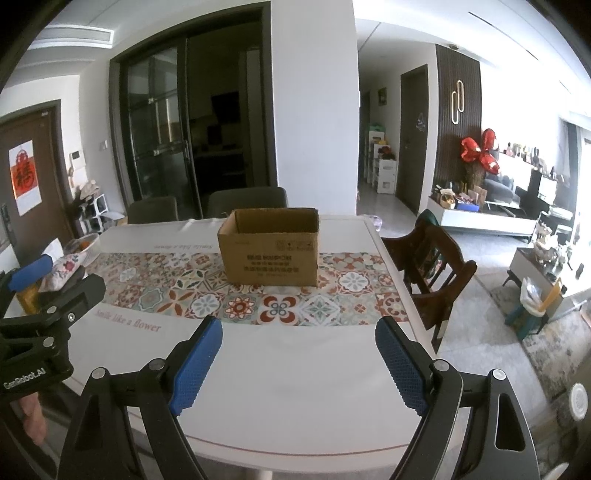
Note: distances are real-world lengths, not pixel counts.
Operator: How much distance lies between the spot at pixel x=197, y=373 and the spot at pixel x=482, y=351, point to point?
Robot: I'd say 5 feet.
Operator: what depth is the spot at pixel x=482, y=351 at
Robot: Estimated at 3 feet.
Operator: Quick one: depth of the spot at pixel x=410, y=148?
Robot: Approximately 9 feet.
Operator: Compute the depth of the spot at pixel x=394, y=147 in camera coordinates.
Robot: The spot at pixel x=394, y=147 sits about 11 feet away.
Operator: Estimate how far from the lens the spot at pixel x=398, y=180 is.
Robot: About 11 feet from the camera.
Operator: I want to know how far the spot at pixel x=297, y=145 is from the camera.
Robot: 5 feet or so.
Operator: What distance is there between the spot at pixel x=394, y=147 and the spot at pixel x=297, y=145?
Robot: Estimated: 9 feet.
